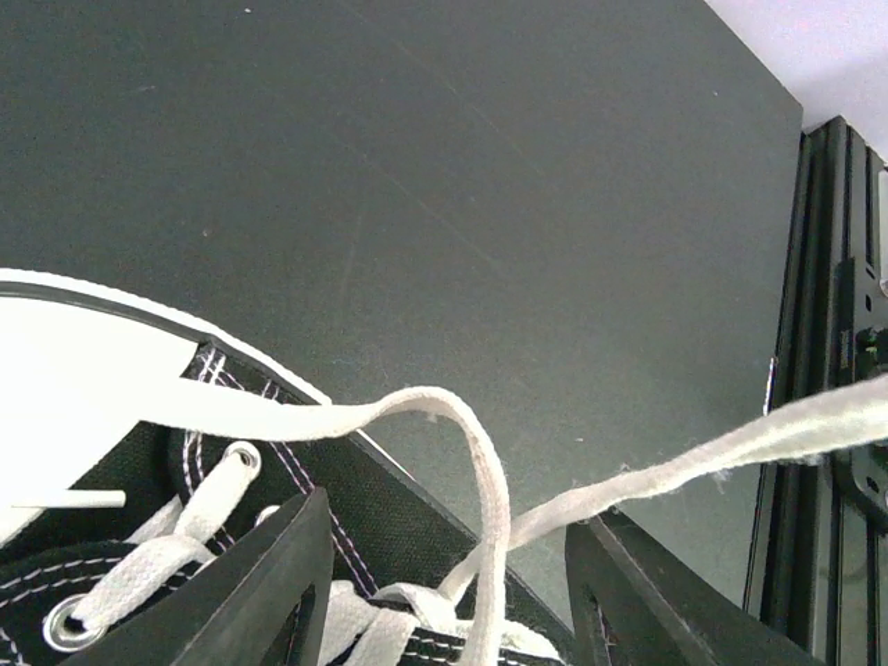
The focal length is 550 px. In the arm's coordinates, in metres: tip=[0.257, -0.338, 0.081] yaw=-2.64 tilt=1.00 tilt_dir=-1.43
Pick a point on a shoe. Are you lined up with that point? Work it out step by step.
Shoe: pixel (133, 401)
Where the gripper would land, going straight down: (358, 549)
Offset right in the picture ≈ -0.055 m
Offset up in the picture ≈ 0.025 m
Picture right, in the arm's axes = (cos(yaw), sin(yaw)) = (cos(-2.64), sin(-2.64)) = (-0.877, -0.481)
Picture up, in the arm's axes = (-sin(yaw), cos(yaw)) = (0.481, -0.877)
Move = offset right × picture right + offset up × picture up = -0.055 × (-0.877, -0.481) + 0.025 × (0.481, -0.877) = (0.060, 0.005) m
New position = tip + move = (0.257, -0.338) + (0.060, 0.005) = (0.317, -0.333) m
Distance to move = √(0.060² + 0.005²) = 0.060 m
Lined up (within 0.02 m)? 0.060 ≥ 0.02, so no
